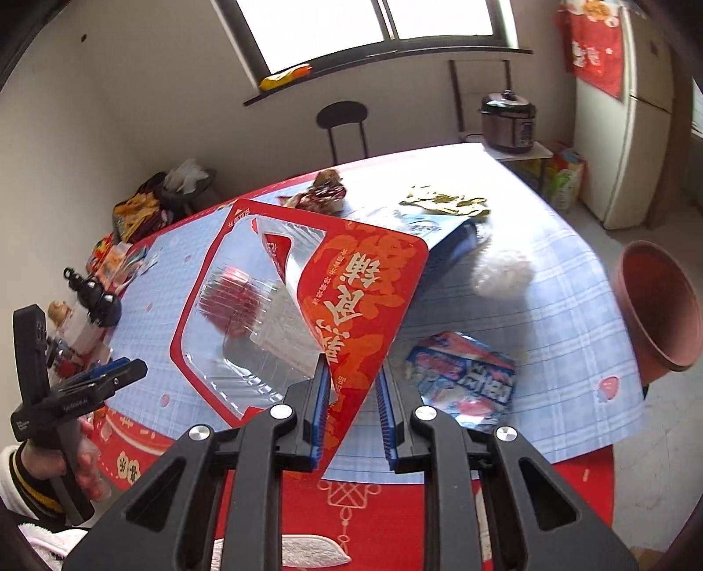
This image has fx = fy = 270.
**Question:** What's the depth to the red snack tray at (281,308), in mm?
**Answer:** The red snack tray at (281,308) sits about 136 millimeters away.

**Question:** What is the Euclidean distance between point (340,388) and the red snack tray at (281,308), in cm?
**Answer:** 5.4 centimeters or so.

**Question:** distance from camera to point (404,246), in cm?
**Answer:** Depth: 11.7 centimeters.

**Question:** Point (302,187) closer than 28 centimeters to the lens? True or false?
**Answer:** false

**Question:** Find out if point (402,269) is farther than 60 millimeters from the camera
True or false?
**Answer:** true

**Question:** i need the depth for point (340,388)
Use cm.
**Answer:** I'd say 10.4 centimeters.

